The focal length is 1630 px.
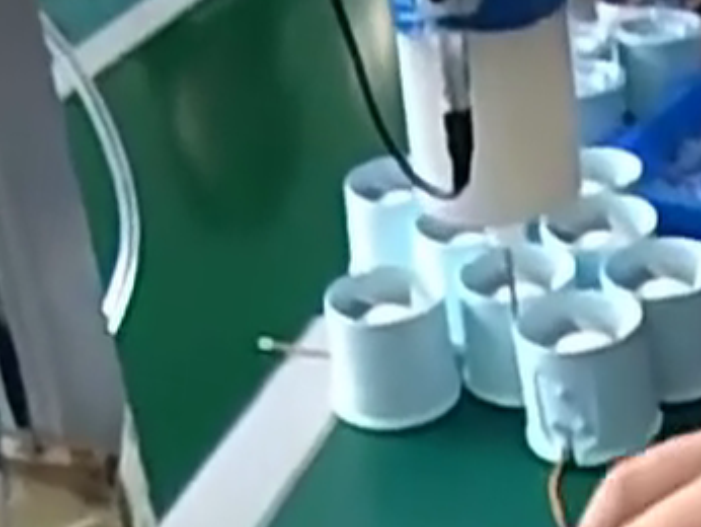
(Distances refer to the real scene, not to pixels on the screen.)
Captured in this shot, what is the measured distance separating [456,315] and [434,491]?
3.03 inches

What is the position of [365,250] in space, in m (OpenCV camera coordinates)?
(0.008, -0.007, 0.811)

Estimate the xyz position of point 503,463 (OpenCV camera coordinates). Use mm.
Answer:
(68, 87, 721)

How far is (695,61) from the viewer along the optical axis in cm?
97.9

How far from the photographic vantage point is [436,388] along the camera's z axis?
2.341 feet

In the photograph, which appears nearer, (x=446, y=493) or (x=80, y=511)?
(x=80, y=511)

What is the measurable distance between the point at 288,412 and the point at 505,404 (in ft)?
0.376

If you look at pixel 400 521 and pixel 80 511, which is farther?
pixel 400 521

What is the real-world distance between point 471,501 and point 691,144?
29.9cm

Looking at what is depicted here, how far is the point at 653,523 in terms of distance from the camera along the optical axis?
1.447ft

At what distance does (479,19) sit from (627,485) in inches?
5.54

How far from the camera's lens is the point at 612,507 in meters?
0.453

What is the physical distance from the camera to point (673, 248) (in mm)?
712

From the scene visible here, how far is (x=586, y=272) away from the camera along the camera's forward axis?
2.336 feet

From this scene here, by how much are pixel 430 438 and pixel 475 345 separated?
0.045 metres

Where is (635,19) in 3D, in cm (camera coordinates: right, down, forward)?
(17.1, -14.6, 96.0)

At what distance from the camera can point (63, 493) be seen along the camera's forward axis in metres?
0.526

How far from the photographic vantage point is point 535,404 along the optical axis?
0.656m

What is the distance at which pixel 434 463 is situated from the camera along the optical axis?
0.716 m
